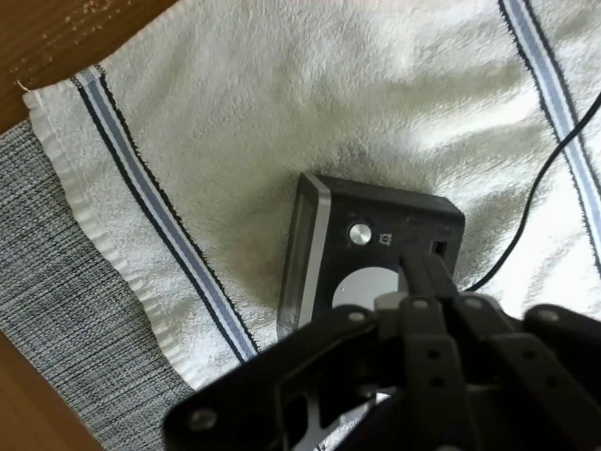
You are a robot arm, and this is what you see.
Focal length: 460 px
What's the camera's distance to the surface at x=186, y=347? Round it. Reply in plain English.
About 0.29 meters.

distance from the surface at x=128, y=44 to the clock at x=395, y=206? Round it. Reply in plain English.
I'd say 0.17 meters.

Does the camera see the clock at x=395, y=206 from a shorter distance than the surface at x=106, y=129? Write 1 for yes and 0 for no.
1

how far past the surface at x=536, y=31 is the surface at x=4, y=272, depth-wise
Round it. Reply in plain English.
The surface at x=4, y=272 is 0.06 meters farther back.

